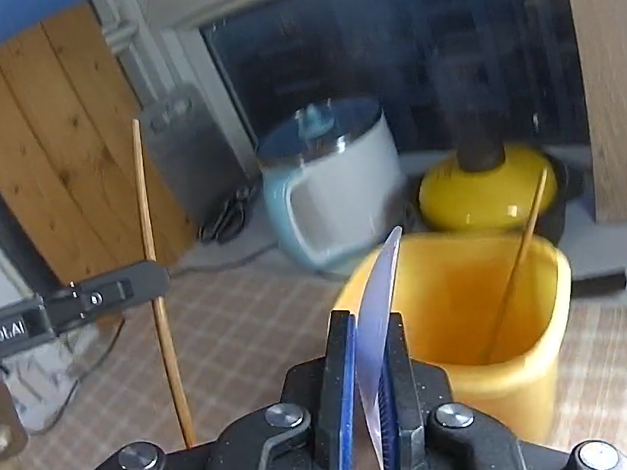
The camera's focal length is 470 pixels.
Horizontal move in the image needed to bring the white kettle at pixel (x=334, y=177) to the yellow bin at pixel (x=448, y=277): right.
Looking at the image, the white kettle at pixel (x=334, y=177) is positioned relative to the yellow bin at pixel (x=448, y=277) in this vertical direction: up.
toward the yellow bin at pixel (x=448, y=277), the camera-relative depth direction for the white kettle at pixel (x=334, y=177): closer
